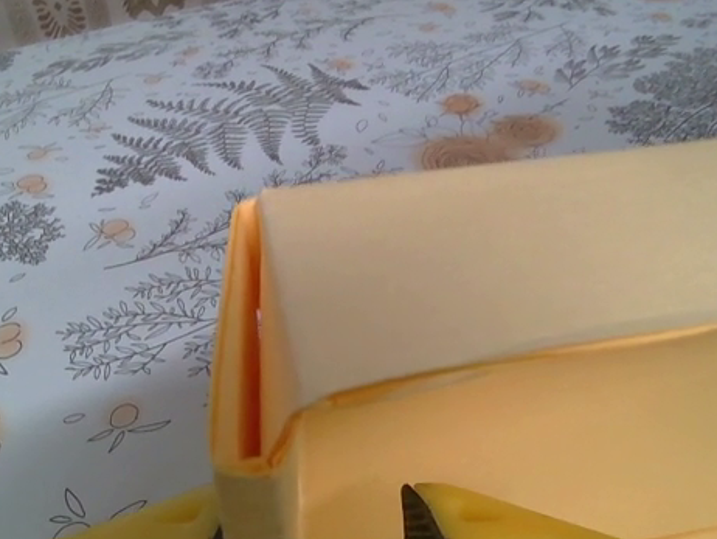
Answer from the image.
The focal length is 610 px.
**Measure how much further back the spot at (466, 151) is relative to the spot at (295, 306). (Unit: inches)**
8.7 inches

**In this picture, how far from the camera is the spot at (646, 302) (inches)?**
2.5 inches

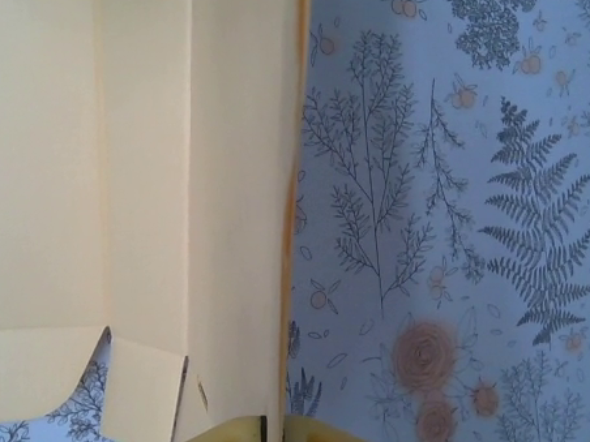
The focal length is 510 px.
**In this picture, how far from the camera is the spot at (20, 159) (inches)?**
7.6 inches

